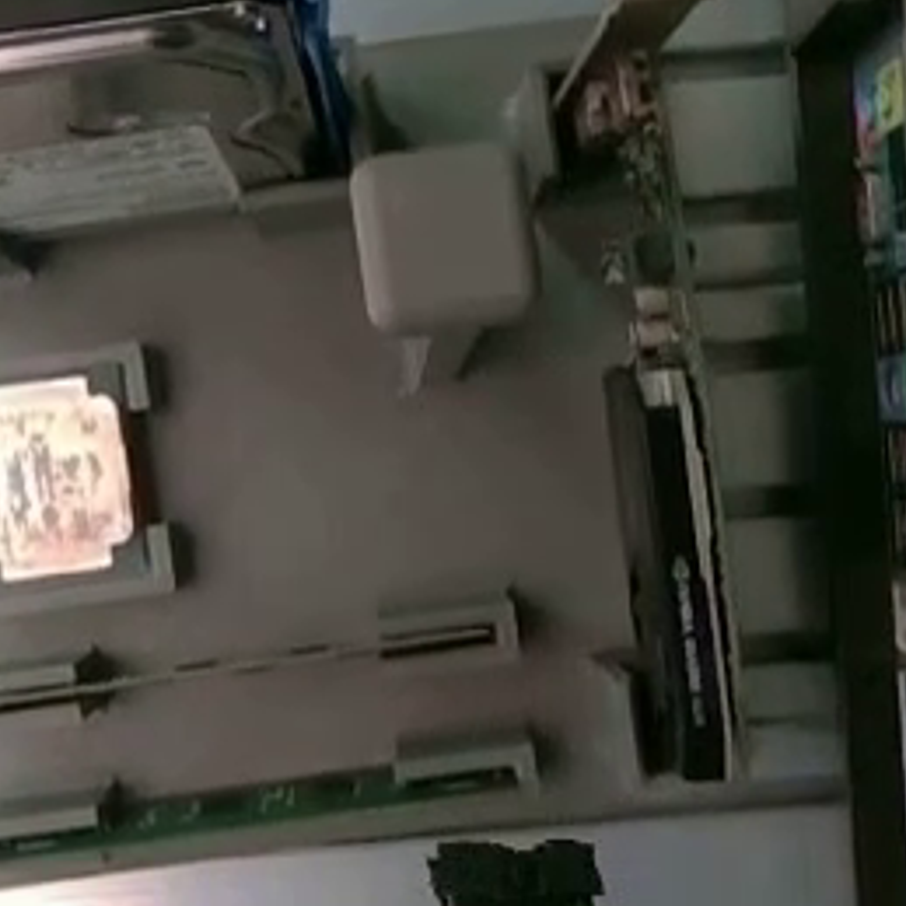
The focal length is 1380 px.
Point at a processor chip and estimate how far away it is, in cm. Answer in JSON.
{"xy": [40, 463], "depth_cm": 34.8}
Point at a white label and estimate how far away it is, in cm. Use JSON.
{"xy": [148, 173], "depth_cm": 29.6}
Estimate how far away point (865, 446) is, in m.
0.357
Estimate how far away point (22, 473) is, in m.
0.348
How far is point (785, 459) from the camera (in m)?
0.373
